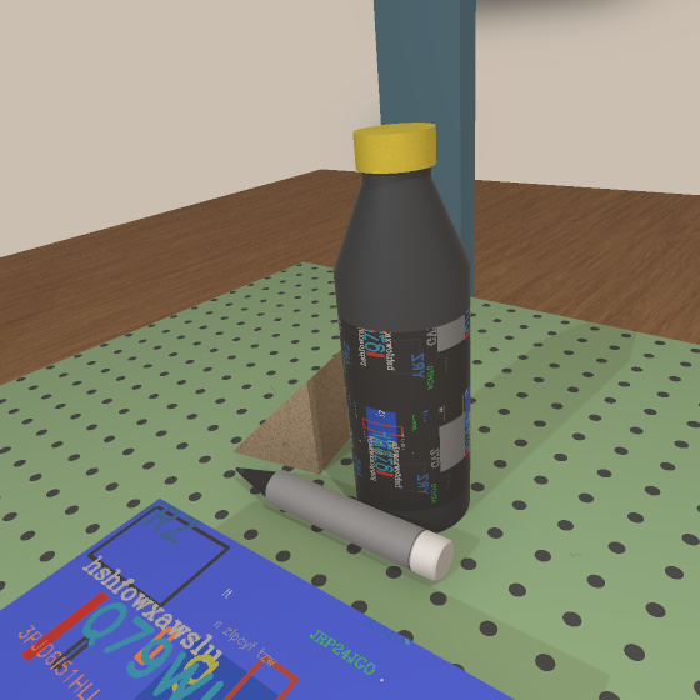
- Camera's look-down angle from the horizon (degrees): 26 deg
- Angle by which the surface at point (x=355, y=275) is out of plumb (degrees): 23 deg
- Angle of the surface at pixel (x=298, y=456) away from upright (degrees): 0 deg
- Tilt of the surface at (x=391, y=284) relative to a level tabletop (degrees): 69 deg
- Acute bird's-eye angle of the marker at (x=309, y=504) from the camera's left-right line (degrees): 36 deg
